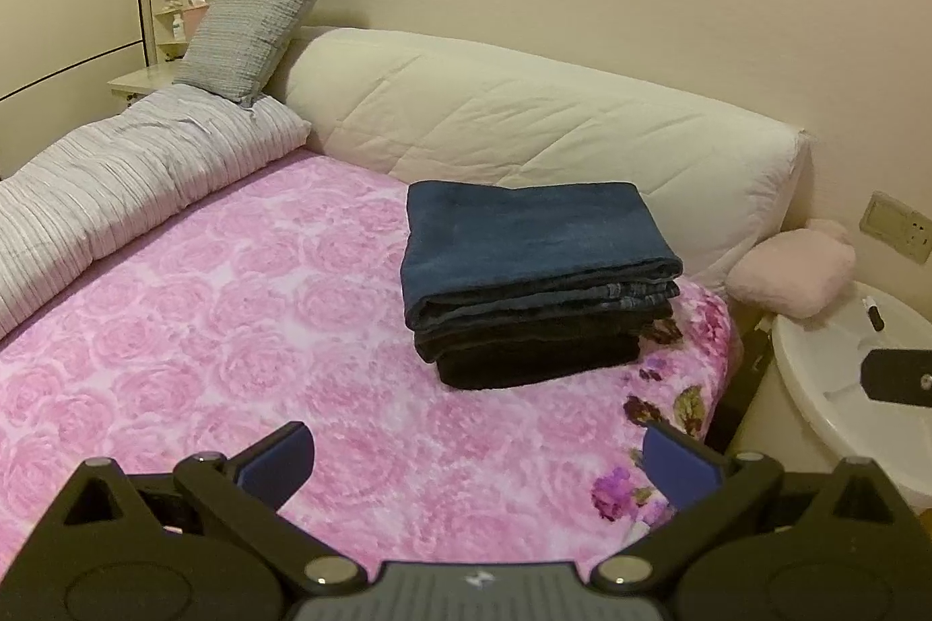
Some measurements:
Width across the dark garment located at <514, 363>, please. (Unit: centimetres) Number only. 5.5
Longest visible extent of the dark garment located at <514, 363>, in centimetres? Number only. 27.5
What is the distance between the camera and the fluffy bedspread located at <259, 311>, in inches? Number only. 28.0
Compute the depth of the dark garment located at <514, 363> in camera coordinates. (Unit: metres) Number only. 0.641
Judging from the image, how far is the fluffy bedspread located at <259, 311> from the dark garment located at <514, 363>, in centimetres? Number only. 39.5
